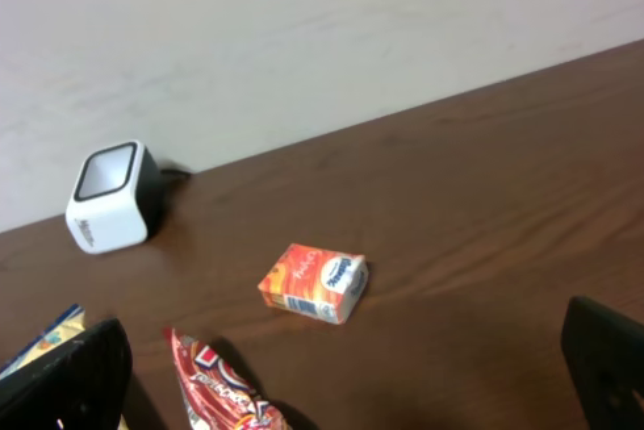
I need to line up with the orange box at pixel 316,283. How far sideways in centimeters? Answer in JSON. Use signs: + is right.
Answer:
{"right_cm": -1.4}
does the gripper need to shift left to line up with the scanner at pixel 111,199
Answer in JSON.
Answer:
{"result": true}
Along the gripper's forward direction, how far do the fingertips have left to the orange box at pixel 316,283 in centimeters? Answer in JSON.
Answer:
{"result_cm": 18.7}
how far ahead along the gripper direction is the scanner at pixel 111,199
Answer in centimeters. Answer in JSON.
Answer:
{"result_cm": 34.8}
